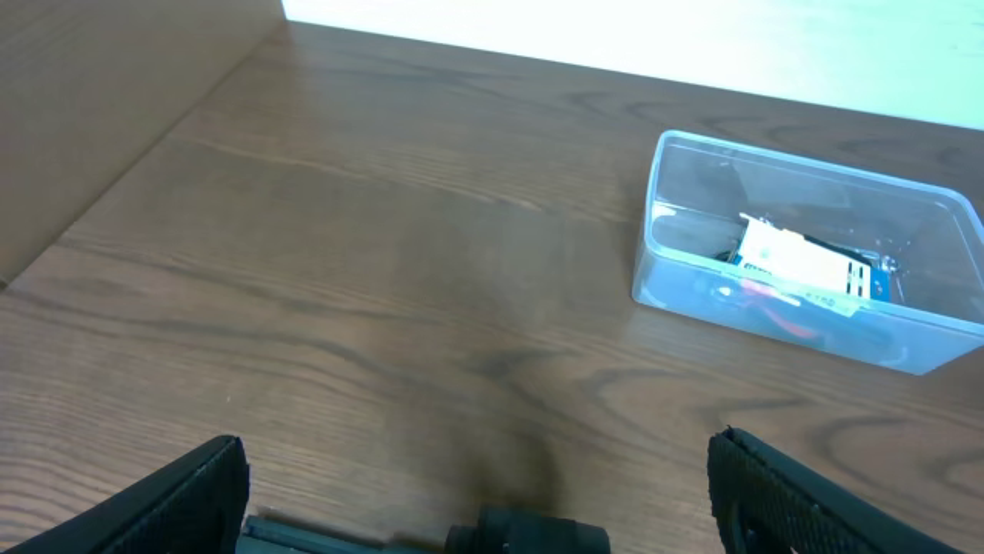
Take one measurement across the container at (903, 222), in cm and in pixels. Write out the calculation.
True size ≈ 19.5 cm
Opposite edges: (798, 344), (837, 165)
Size in pixels = √((837 - 798)² + (344 - 165)²) = 183 px
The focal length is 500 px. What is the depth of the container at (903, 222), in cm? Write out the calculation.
Distance = focal length · true size / size in pixels = 500 · 19.5 / 183 = 53.3 cm
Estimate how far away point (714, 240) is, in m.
0.580
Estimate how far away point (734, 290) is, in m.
0.457
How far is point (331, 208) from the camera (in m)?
0.588
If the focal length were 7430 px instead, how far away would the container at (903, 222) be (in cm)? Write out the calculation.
Distance = focal length · true size / size in pixels = 7430 · 19.5 / 183 = 791.7 cm
